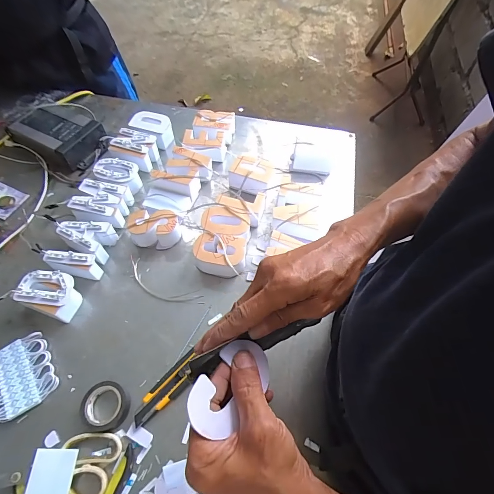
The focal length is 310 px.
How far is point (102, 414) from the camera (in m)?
0.41
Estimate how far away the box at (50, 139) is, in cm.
67.4
